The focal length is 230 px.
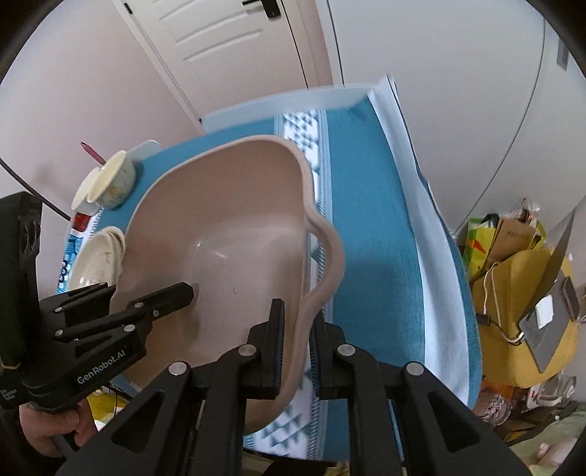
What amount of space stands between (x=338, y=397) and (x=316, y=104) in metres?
0.32

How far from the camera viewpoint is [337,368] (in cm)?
7.1

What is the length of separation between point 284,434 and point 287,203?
17.9 cm

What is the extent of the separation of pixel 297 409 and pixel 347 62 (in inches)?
20.01

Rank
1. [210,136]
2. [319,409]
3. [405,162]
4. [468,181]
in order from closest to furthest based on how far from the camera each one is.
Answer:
[319,409] < [405,162] < [210,136] < [468,181]

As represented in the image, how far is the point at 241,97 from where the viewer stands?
109.6 cm

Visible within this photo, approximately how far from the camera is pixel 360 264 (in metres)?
0.18

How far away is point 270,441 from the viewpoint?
0.13 meters

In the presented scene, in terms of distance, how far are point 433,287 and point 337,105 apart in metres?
0.25

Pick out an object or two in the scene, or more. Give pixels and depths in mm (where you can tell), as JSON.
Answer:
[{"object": "basin", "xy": [234, 242], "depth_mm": 184}, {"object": "white door", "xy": [226, 40]}]

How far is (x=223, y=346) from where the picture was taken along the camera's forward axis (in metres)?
0.15

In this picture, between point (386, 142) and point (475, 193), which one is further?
point (475, 193)

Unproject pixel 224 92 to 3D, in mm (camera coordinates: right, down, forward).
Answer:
(-394, -919, 1047)

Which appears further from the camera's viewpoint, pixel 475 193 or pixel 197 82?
pixel 197 82

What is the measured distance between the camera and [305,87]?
101.7cm

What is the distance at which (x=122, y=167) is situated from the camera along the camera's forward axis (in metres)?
0.28

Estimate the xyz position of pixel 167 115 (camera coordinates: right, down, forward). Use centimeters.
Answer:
(-73.2, -78.3, 100.5)

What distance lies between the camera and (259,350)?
78 millimetres
